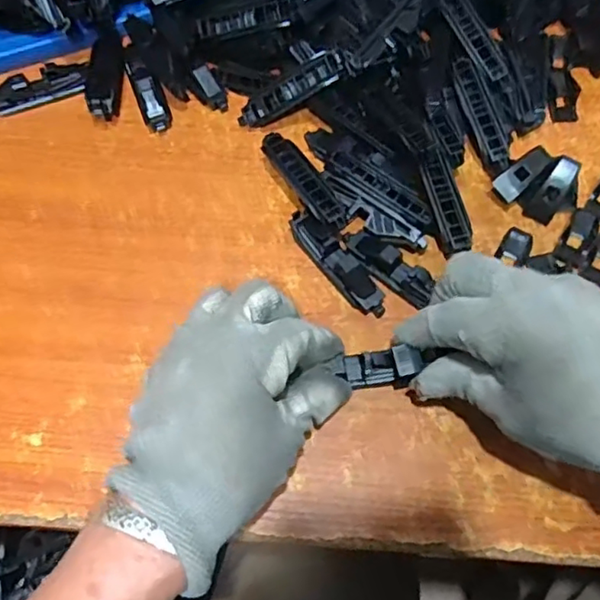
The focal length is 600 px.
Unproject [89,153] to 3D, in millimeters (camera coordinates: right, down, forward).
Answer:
(-143, -100, 409)

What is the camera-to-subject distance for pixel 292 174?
375 millimetres

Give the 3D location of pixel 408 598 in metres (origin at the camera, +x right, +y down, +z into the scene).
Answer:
(0.080, 0.219, 0.444)

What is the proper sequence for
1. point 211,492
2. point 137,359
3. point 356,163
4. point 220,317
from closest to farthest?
point 211,492, point 220,317, point 137,359, point 356,163

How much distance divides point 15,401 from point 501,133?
0.344 meters

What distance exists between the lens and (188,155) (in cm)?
41.1

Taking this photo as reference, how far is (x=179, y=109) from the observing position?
1.401ft

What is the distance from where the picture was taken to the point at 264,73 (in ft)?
1.365

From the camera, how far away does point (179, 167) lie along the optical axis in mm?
406

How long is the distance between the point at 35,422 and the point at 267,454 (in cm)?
14.2

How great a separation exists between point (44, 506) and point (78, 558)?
0.068m

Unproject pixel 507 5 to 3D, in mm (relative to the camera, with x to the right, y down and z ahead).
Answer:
(153, -218, 446)

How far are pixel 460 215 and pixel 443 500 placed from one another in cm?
16.9

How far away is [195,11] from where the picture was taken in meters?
0.422

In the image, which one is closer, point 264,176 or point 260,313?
point 260,313

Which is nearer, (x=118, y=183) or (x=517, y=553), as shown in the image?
(x=517, y=553)

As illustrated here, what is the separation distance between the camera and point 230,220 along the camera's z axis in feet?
1.279

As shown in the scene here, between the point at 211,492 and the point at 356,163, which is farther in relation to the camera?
the point at 356,163

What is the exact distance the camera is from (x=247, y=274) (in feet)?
1.225

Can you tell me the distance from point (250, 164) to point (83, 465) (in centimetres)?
21.6

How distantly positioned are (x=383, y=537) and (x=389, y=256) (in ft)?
0.508

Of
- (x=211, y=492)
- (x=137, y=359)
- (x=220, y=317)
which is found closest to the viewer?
(x=211, y=492)

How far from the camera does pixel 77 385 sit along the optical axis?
13.43 inches
